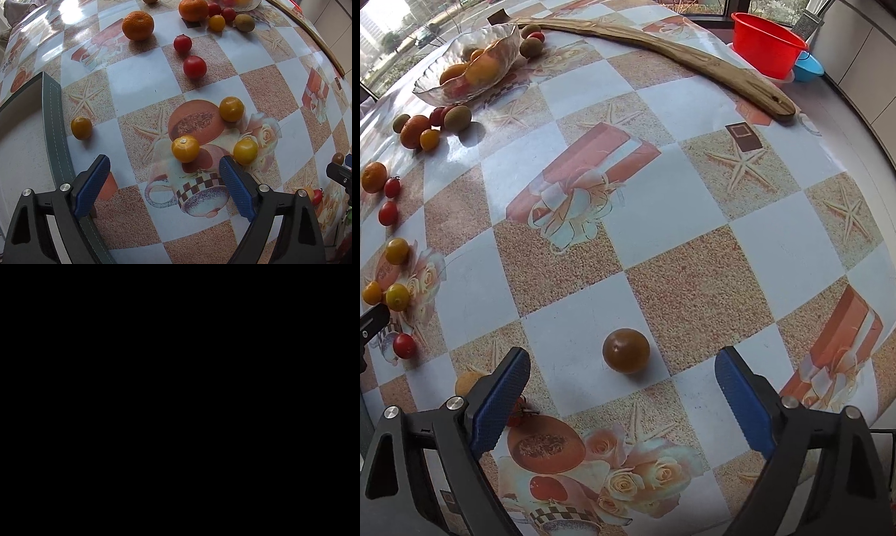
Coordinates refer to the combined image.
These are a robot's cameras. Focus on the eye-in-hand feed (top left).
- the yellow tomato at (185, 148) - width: 21 mm
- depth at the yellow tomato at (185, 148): 108 mm
